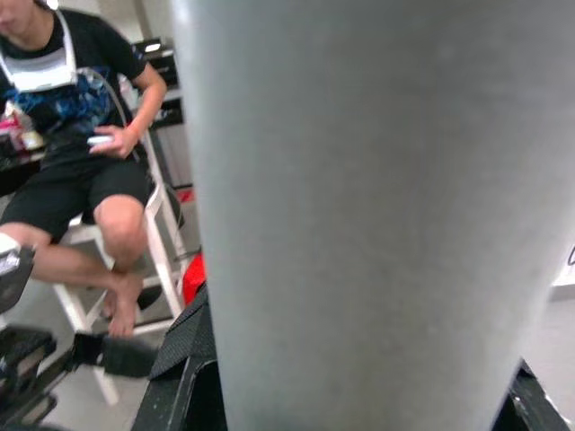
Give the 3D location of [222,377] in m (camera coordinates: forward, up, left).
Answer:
(0.060, -0.028, 0.011)

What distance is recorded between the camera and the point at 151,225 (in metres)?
1.051

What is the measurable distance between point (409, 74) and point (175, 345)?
6.1 cm

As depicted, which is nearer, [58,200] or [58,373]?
[58,373]

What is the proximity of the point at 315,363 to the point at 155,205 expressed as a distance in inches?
45.66

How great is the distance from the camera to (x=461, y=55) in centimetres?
3.8

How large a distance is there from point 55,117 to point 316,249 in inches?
48.30

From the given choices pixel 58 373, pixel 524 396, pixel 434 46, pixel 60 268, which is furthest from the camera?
pixel 60 268

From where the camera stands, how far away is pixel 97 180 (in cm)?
104.4

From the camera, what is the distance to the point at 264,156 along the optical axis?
0.146ft

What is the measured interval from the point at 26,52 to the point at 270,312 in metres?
1.222

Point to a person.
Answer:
(76, 153)

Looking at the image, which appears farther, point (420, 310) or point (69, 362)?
point (69, 362)

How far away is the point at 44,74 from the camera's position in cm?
98.4

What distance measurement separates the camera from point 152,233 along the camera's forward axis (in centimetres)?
105.1

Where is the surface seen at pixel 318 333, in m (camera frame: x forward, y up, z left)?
(0.051, -0.017, -0.004)

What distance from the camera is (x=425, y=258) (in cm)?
4.5

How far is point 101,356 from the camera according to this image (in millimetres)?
209
